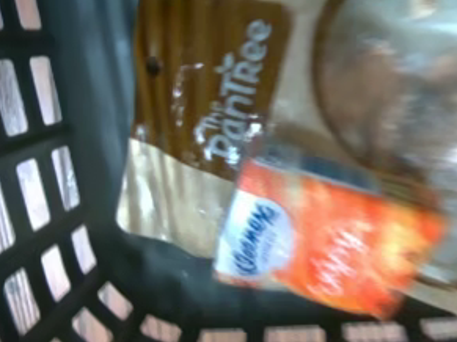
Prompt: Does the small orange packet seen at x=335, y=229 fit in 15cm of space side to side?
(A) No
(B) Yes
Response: (B)

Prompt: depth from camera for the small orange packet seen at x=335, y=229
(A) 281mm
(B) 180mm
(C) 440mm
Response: (B)

